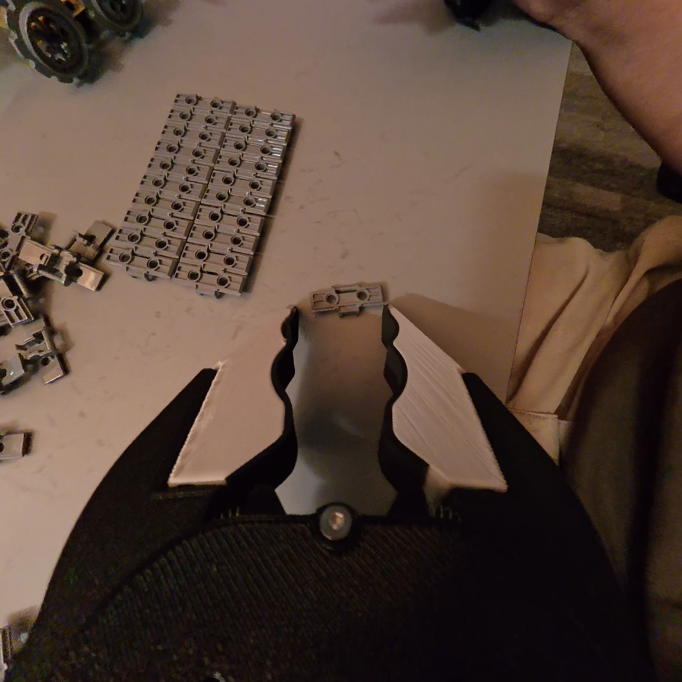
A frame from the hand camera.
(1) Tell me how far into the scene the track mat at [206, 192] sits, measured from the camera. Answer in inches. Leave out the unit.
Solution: 6.4
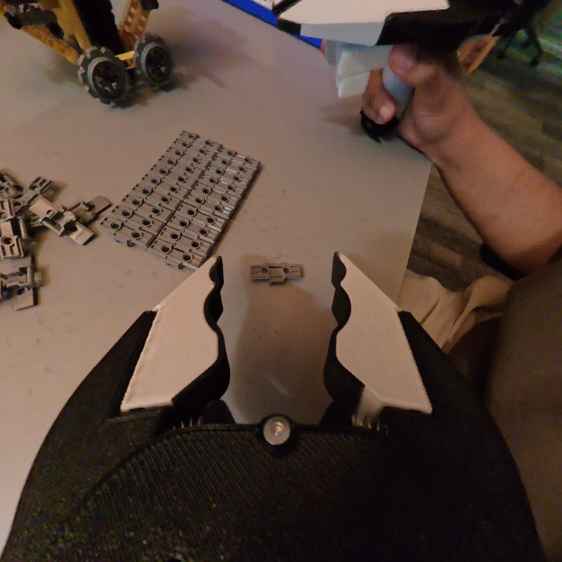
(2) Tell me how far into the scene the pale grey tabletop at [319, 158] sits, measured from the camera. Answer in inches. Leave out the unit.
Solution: 9.4
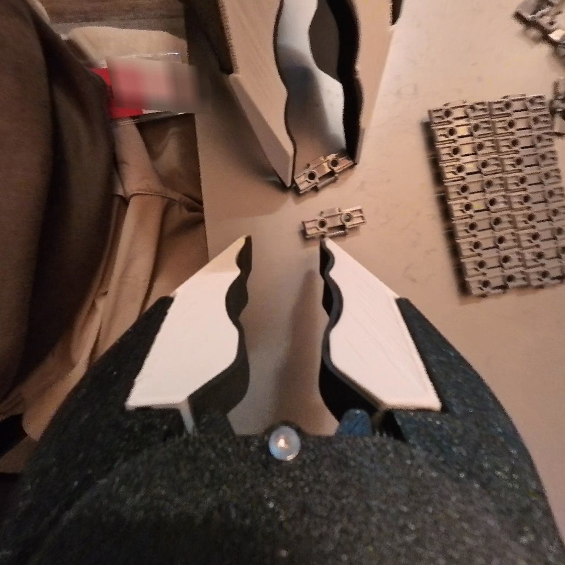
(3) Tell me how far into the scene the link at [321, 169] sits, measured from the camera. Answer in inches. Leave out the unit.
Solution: 6.5
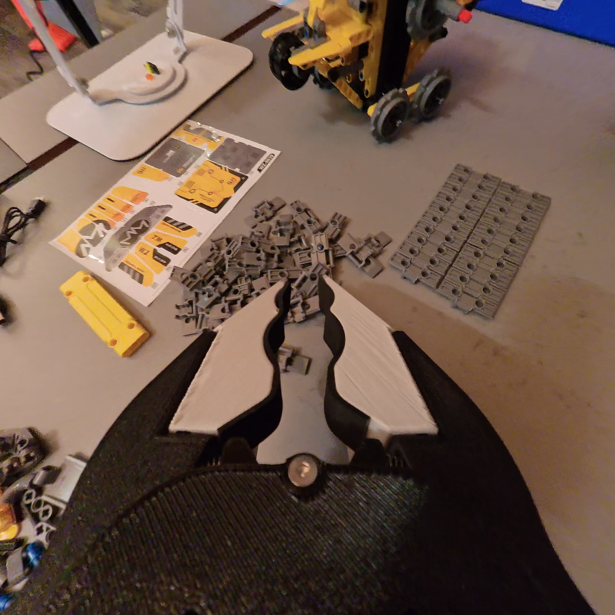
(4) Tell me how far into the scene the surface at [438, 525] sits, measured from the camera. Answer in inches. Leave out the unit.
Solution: 1.8
